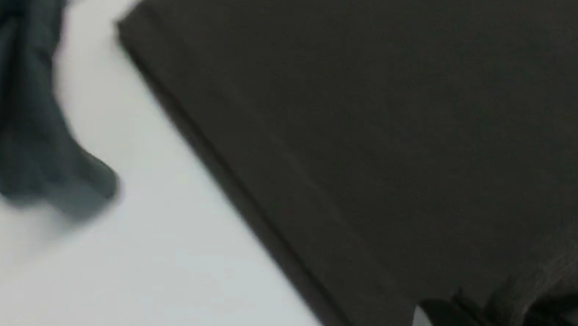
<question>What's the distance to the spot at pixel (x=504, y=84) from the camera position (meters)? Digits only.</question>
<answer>0.252</answer>
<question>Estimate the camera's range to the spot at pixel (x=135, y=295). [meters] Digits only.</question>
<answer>0.254</answer>
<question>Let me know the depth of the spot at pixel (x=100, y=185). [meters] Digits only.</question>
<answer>0.259</answer>
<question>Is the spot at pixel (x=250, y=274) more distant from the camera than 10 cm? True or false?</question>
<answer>true</answer>
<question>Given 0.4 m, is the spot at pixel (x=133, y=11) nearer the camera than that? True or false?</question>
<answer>true</answer>
